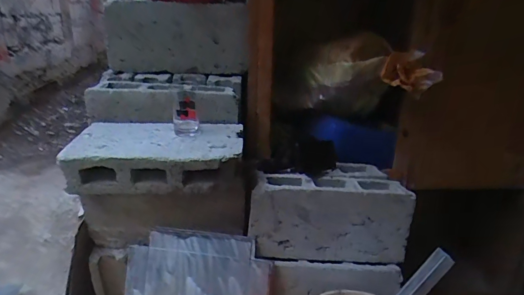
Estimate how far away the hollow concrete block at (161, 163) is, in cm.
85.7
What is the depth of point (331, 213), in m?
0.853
